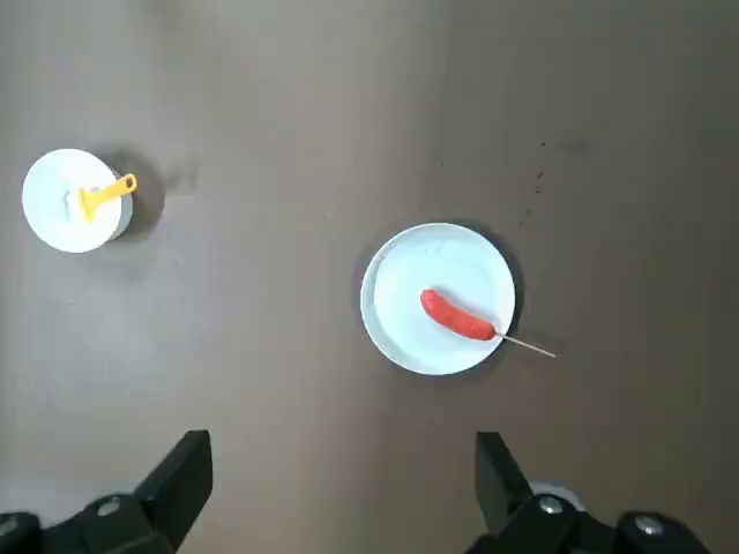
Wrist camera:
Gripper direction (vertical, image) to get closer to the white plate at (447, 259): up.
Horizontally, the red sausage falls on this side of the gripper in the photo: right
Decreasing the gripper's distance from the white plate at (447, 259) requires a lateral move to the right.
